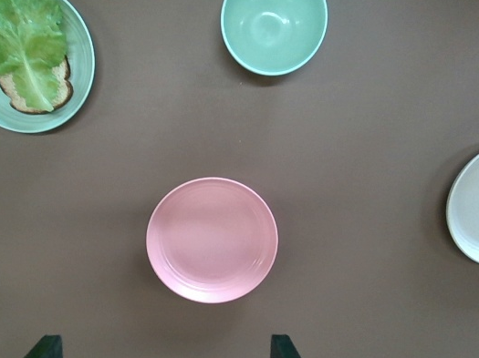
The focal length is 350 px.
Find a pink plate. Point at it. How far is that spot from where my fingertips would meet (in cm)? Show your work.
Where the fingertips would meet: pixel (167, 343), depth ≈ 16.4 cm
Pink plate: pixel (212, 233), depth ≈ 55.2 cm
Forward = object depth − fingertip depth = 55.2 − 16.4 = 38.8 cm
Right of the fingertips ≈ 4.5 cm
Down from the fingertips ≈ -2.5 cm
Straight-line distance = √(forward² + right² + down²) = √(38.8² + 4.5² + (-2.5)²) = 39.1 cm
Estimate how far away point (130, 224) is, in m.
0.555
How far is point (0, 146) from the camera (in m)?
0.534
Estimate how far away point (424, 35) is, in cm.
49.1
